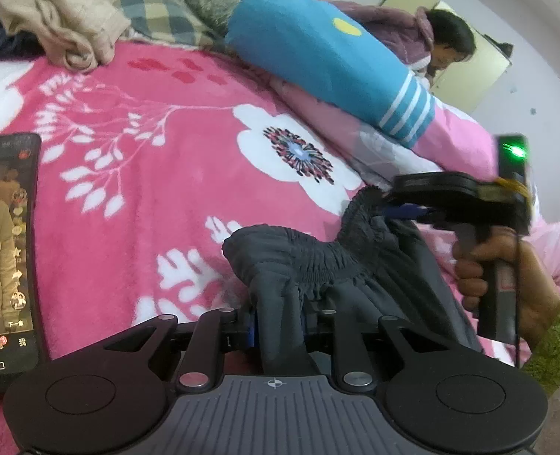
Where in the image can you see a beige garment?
(60, 31)

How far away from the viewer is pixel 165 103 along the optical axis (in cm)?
28.1

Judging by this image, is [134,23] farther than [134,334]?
Yes

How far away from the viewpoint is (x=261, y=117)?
1.362ft

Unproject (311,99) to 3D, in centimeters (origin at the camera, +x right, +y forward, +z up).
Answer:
(5.9, 46.9, 23.4)

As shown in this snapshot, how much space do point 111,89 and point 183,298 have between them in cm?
25.1

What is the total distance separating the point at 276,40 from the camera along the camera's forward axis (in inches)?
16.78

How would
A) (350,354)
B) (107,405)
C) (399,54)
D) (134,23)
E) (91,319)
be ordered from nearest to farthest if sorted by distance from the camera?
(107,405), (350,354), (91,319), (134,23), (399,54)

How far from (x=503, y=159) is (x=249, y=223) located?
22.3 centimetres

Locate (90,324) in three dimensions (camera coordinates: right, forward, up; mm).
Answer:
(-81, 93, -41)

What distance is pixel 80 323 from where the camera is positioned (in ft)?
0.296

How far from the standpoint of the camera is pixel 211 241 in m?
0.174

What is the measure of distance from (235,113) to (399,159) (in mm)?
270

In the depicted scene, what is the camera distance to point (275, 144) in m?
0.371

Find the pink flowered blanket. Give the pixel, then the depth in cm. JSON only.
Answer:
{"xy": [145, 175], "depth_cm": 17.9}

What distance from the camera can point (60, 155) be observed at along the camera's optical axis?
0.460 ft

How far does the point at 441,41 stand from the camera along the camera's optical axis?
680mm

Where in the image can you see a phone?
[5,249]

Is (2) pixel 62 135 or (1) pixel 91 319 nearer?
(1) pixel 91 319

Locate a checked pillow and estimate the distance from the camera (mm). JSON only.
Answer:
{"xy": [156, 20], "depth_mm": 421}

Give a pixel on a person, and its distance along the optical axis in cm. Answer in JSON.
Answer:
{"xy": [445, 46], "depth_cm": 68.9}

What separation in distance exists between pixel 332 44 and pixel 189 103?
0.270 meters
